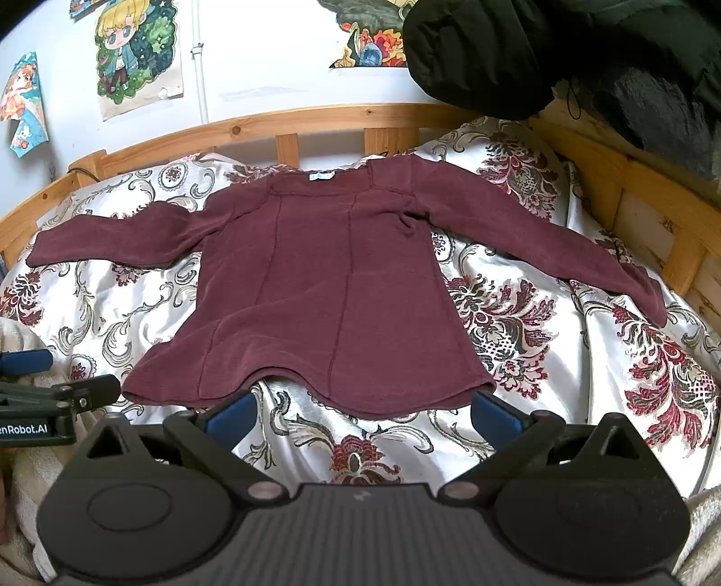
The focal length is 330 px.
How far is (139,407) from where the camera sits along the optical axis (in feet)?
0.93

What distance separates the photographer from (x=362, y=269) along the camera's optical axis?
0.43 m

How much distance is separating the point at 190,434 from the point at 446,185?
501 millimetres

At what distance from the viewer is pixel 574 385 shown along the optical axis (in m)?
0.26

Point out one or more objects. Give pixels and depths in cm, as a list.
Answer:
- cream satin cover (518, 325): 33.2 cm

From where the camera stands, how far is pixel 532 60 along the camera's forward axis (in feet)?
1.00

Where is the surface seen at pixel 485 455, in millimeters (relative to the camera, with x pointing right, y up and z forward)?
(101, -119, 248)

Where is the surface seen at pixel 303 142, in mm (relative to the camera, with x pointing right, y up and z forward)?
(-130, 365, 644)

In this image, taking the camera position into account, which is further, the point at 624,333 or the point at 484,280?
the point at 484,280

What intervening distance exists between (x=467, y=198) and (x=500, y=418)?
16.61 inches

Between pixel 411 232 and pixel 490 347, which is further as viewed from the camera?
pixel 411 232

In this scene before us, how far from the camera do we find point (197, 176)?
587 millimetres

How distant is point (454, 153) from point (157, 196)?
57.2 centimetres

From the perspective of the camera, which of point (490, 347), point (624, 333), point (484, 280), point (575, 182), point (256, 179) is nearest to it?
point (624, 333)

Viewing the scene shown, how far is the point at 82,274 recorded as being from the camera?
15.45 inches

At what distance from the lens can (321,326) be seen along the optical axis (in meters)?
0.37

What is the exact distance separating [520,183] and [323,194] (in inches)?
13.21

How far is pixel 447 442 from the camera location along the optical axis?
10.37 inches
